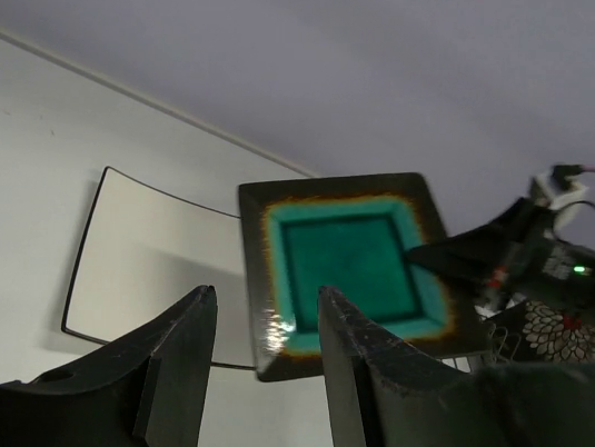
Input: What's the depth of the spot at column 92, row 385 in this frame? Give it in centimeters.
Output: about 6.3 cm
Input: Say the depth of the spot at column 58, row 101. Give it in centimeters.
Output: about 53.9 cm
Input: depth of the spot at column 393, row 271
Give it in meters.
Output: about 0.421 m
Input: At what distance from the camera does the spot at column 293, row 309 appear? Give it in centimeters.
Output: about 38.9 cm
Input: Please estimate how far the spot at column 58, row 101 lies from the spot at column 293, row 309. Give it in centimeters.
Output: about 40.4 cm
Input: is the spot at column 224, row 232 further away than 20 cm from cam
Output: yep
